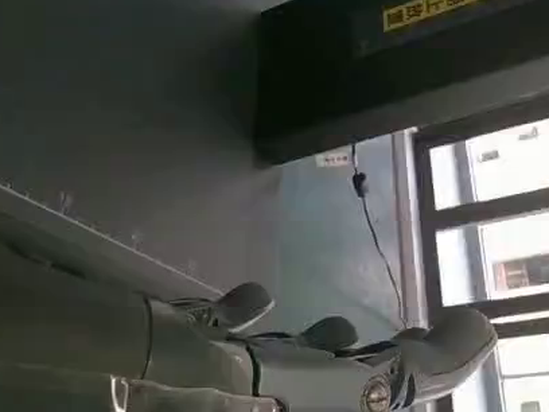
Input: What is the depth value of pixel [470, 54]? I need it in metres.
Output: 0.383 m
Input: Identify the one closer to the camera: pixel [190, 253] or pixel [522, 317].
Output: pixel [190, 253]
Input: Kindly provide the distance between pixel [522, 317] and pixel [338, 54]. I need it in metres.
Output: 2.868 m
